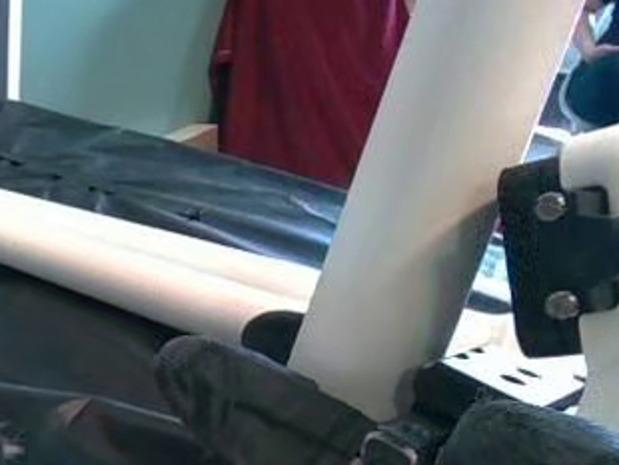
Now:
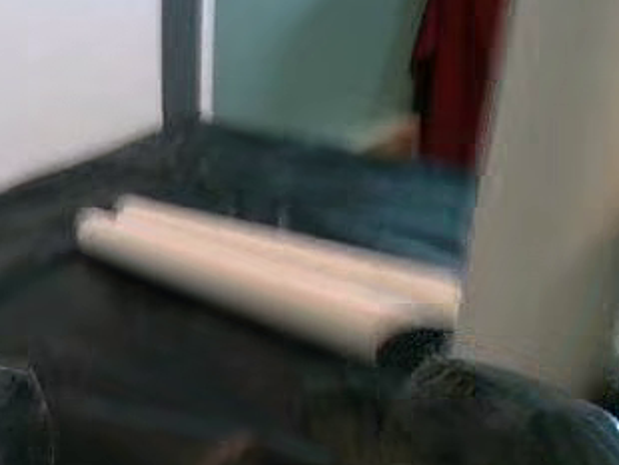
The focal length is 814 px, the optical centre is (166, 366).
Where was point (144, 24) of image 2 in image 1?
out of view
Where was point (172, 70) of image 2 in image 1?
out of view
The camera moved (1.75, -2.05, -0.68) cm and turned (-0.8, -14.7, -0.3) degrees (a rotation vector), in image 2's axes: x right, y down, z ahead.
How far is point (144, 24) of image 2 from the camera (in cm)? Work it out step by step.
Same point in image 1: out of view, so can't triangulate
Estimated depth ≈ 77.5 cm
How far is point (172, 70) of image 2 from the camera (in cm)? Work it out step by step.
Same point in image 1: out of view, so can't triangulate
Estimated depth ≈ 81.4 cm
